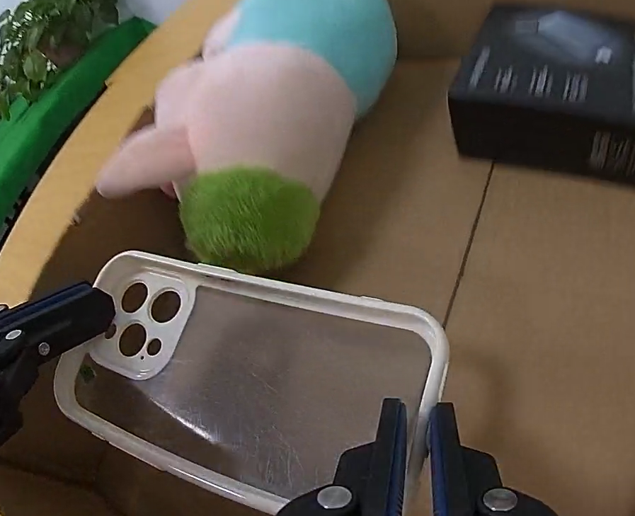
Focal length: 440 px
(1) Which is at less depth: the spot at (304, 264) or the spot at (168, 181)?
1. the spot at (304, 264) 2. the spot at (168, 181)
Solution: 2
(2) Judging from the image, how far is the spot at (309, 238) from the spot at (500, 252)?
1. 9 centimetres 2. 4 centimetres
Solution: 1
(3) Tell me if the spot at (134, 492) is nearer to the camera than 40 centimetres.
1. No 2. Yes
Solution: 2
